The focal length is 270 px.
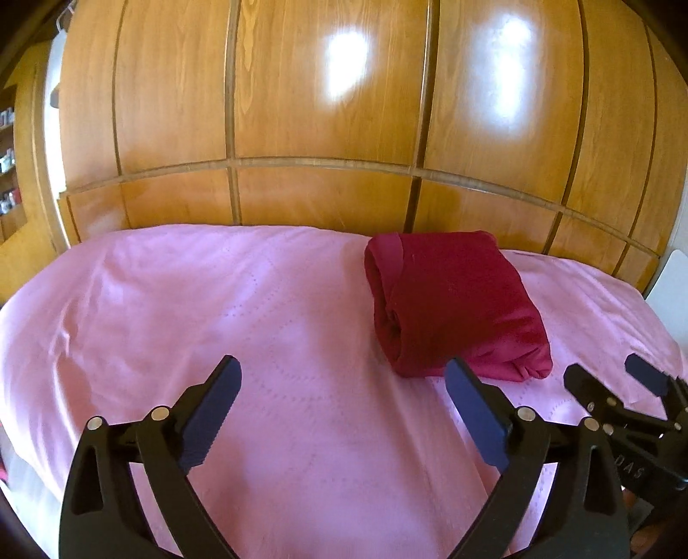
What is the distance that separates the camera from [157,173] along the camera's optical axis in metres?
0.484

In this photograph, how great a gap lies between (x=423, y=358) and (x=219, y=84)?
585 mm

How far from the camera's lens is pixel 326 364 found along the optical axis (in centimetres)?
27.5

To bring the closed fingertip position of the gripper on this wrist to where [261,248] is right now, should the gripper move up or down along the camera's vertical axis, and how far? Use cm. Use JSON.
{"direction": "up", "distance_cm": 11.0}

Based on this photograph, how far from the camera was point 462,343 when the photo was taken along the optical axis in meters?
0.239

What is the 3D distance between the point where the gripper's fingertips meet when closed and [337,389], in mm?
137

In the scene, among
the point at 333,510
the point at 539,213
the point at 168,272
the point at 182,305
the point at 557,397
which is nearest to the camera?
the point at 333,510

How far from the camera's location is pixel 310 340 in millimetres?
300

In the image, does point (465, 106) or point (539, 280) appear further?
point (539, 280)

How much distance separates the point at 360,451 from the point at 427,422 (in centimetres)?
7.0

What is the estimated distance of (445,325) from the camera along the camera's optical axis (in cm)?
26.0

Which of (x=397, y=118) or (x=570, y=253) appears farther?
(x=570, y=253)

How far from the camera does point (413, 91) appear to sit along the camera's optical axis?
366mm

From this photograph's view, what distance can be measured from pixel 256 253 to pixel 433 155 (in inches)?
14.78

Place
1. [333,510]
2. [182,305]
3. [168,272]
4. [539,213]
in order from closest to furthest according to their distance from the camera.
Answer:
[333,510], [182,305], [168,272], [539,213]

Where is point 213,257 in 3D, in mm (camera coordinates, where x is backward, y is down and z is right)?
(-423, -59, -234)

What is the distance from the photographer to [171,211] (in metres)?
0.549

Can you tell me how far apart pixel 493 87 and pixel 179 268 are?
664mm

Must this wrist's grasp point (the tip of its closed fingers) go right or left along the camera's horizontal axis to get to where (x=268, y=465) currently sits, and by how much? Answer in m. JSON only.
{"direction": "left", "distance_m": 0.065}

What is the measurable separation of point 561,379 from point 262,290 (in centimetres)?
43.4

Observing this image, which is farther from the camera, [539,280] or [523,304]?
[539,280]

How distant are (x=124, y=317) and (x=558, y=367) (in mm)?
629

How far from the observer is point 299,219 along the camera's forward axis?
559 millimetres

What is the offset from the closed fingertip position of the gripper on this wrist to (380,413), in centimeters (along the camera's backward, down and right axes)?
(-10.0, 8.0, 3.2)

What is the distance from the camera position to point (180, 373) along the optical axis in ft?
0.800

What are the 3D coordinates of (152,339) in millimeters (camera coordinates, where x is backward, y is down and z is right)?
(-277, 62, -253)

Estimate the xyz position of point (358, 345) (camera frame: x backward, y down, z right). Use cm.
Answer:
(-30.0, 6.1, 1.4)
